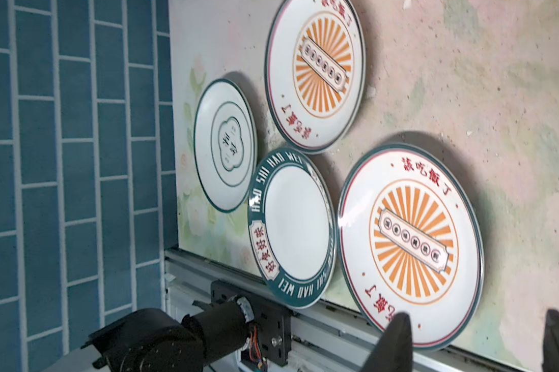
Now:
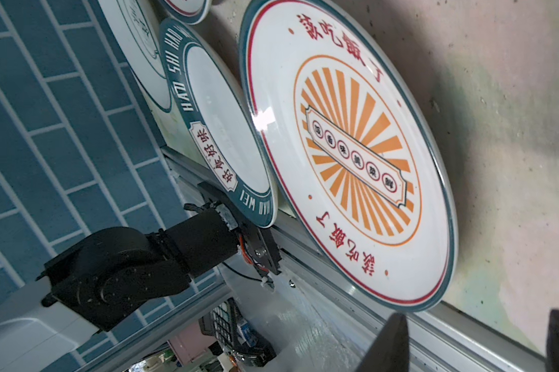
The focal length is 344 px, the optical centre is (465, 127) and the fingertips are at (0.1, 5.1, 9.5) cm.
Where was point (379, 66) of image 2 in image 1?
[451, 186]
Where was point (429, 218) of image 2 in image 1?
[462, 276]
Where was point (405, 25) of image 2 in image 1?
[463, 168]
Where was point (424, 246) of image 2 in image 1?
[454, 298]
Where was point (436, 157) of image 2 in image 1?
[478, 232]
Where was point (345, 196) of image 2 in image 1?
[396, 271]
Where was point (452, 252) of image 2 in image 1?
[476, 298]
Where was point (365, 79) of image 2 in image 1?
[435, 193]
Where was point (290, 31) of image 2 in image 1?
[391, 165]
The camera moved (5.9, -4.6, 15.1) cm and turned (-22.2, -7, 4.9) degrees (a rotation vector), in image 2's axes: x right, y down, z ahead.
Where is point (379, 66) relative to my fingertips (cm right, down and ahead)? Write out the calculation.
Same point in image 1: (451, 186)
Lens distortion: small
Without the rotation = (451, 186) rotated by (22.2, 7, -4.9) degrees = (493, 50)
Parallax in x = 493 - 379 = 114 px
Pixels from centre = 493 - 465 = 28 px
Depth = (focal length × move right - pixels from centre × move ahead) / parallax = (344 × 5.9 - 28 × 15.1) / 114 = (2029.6 - 422.8) / 114 = 1606.8 / 114 = 14.1 cm
Right of the camera ≈ -3.5 cm
Down from the camera ≈ -2.3 cm
Offset = (right, down, depth) - fingertips = (-3.5, -2.3, 14.1) - (0.1, 5.1, 9.5) = (-3.6, -7.4, 4.6) cm
Between the fingers? no
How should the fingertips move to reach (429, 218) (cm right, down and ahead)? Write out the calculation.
Same point in image 1: (462, 276)
Lens distortion: small, but non-square pixels can throw off triangulation
Estimated depth ≈ 17.1 cm
Right of the camera ≈ -1.8 cm
Down from the camera ≈ 4.2 cm
Offset = (right, down, depth) - fingertips = (-1.8, 4.2, 17.1) - (0.1, 5.1, 9.5) = (-1.9, -0.9, 7.6) cm
Between the fingers? no
